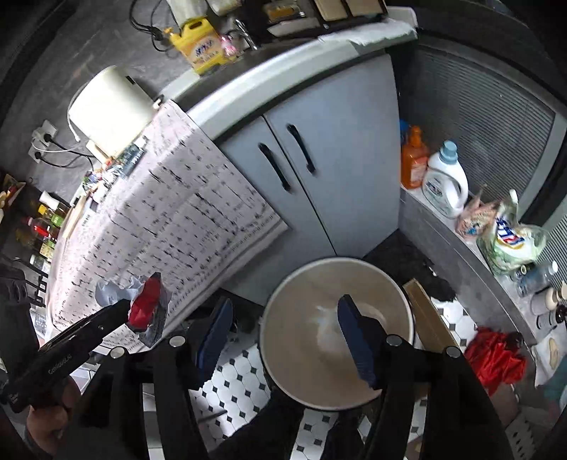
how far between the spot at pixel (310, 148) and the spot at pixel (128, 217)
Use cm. ~35.3 cm
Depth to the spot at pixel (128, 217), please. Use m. The depth is 0.288 m.
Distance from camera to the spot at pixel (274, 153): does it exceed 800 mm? No.
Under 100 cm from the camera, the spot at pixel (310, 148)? Yes.
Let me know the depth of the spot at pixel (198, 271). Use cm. Estimated at 44.3 cm.
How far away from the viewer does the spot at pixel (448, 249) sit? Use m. About 0.633 m from the camera.
